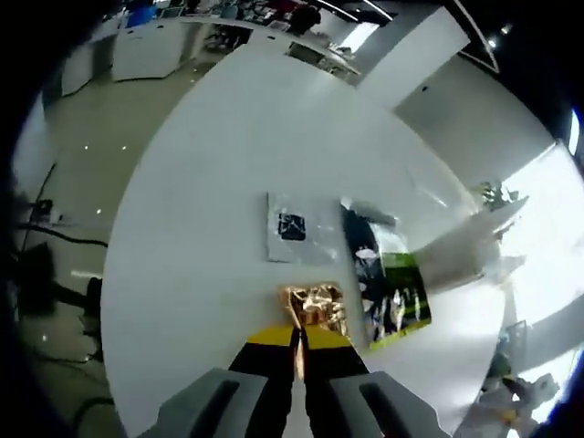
Estimate the camera-relative 3D coordinates of the dark label. Units: cm. Axes: x right, y down, z forward.
Answer: (-0.4, -0.8, 16.3)
Suppose the camera sits at the origin with axes x right, y down, z forward. Where, in cm, is the crinkled gold sachet?
Answer: (1.0, 4.9, 13.5)
